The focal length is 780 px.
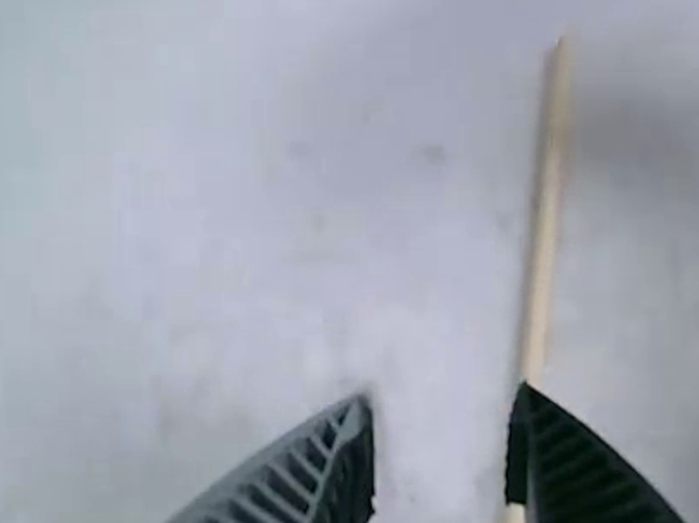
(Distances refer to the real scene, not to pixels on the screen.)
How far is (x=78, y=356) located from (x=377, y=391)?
82mm

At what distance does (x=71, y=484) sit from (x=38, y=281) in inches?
2.27

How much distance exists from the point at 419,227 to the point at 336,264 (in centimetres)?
2.3

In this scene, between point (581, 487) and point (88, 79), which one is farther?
point (88, 79)

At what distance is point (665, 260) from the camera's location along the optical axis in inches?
6.97

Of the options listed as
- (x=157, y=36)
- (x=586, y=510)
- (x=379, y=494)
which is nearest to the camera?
(x=586, y=510)

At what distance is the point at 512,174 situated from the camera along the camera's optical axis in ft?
0.635

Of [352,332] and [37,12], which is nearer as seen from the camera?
[352,332]

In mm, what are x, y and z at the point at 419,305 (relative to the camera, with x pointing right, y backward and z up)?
(17, -190, -11)

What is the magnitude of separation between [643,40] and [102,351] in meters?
0.161

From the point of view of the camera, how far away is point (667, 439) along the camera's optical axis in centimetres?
16.6

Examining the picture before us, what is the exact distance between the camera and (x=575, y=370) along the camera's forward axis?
0.175m

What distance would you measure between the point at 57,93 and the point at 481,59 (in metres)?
0.129

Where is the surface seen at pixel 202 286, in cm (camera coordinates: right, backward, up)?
(-3.8, -20.8, -0.7)

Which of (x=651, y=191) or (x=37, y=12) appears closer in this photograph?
(x=651, y=191)

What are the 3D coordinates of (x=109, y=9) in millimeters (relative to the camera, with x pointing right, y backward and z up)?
(-74, -249, 78)

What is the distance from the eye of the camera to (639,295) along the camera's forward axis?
17.6cm

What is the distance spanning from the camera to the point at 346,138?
0.689 feet

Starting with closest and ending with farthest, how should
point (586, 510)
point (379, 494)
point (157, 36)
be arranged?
point (586, 510)
point (379, 494)
point (157, 36)

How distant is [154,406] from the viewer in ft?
0.660

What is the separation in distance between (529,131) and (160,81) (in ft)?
0.360

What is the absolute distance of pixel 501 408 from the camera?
0.177m

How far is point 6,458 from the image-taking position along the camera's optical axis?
0.208 meters
